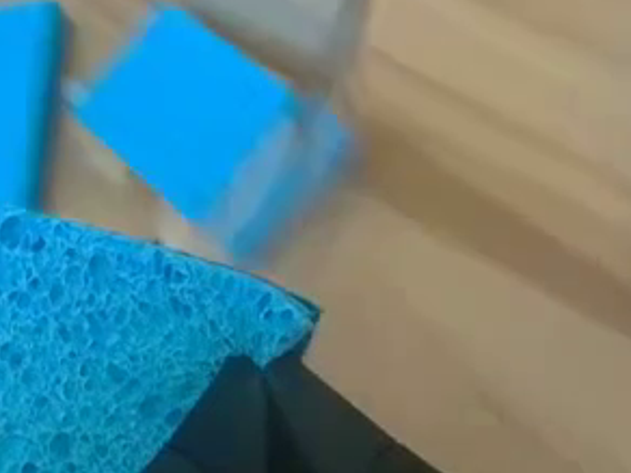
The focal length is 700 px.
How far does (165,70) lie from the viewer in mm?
281

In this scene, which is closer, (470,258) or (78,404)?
(78,404)

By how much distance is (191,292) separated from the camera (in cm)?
11.3

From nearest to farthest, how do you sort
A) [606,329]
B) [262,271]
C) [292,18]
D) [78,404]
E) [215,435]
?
1. [215,435]
2. [78,404]
3. [606,329]
4. [262,271]
5. [292,18]

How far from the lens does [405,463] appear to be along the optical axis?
0.07m

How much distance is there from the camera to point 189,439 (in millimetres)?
73

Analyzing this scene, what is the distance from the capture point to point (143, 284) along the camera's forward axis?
114 mm

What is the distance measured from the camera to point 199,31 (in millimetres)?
283

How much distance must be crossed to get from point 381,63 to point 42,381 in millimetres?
207

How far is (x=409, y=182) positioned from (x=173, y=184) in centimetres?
8.8

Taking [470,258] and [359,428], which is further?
[470,258]

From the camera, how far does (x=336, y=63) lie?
28.7 cm

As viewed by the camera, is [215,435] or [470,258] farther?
[470,258]

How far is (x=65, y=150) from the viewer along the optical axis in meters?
0.30

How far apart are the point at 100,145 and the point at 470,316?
16.9cm

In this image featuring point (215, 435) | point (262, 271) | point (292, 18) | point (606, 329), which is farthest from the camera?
point (292, 18)

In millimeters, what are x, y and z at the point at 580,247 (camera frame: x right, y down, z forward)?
(85, 4, 248)

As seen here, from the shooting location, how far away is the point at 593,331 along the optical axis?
0.24 m

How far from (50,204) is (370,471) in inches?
10.27

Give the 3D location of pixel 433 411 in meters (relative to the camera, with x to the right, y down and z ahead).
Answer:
(0.038, 0.059, 0.242)

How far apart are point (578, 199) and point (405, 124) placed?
6.5 centimetres

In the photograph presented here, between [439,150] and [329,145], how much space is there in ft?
0.13

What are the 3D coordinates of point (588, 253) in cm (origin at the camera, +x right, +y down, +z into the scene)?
(8.8, 0.6, 24.7)
